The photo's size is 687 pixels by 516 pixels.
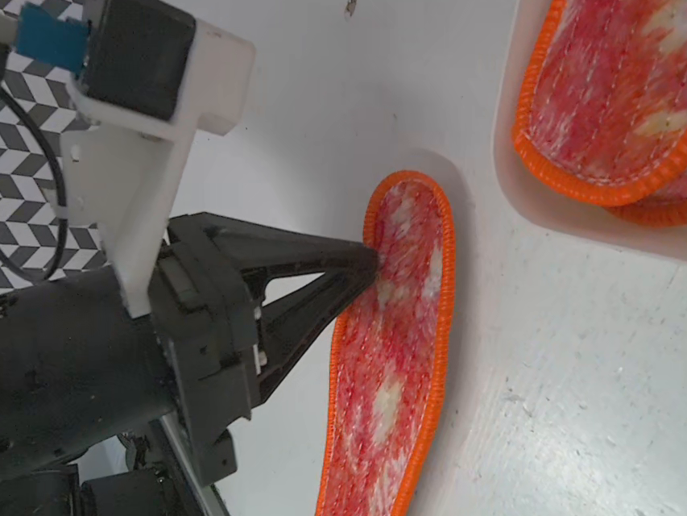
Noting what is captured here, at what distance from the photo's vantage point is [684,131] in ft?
0.456

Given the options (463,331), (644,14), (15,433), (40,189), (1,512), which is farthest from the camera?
(40,189)

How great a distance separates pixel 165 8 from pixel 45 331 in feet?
0.342

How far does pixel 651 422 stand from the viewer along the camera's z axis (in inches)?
6.77

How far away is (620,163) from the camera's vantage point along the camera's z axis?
15.1 centimetres

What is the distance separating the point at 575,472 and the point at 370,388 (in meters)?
0.094

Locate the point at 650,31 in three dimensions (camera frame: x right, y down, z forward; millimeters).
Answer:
(86, -60, 148)

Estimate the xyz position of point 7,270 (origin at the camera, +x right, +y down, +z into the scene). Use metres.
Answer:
(-0.365, 0.013, 0.596)

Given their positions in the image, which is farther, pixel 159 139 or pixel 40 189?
pixel 40 189

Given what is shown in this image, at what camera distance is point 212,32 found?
175 mm

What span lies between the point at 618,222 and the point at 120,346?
16.5 centimetres

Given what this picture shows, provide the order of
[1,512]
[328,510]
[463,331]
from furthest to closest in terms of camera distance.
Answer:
[1,512] → [328,510] → [463,331]

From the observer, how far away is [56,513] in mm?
376

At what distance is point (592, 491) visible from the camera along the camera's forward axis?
185 mm

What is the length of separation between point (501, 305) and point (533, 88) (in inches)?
3.13

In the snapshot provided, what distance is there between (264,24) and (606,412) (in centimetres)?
30.2

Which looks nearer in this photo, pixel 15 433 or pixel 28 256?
pixel 15 433

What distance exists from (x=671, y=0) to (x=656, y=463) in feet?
0.426

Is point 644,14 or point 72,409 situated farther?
point 72,409

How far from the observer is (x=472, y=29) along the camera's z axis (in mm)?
228

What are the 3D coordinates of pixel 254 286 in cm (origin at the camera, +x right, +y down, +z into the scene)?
(-3.4, 1.1, 21.6)

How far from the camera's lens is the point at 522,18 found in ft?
0.609

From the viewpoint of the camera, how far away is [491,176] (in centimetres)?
21.7
